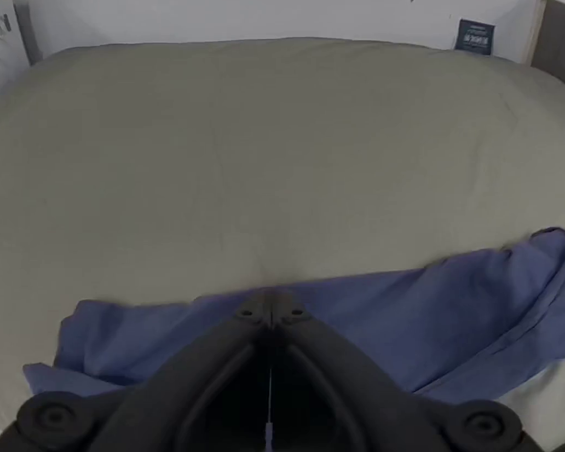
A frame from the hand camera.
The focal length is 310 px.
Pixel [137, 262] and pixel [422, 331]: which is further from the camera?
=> It would be pixel [137, 262].
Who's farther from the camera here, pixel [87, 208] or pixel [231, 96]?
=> Looks like pixel [231, 96].
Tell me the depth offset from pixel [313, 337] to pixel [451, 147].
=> It's 393 mm deeper.
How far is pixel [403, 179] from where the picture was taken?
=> 421 mm or so.
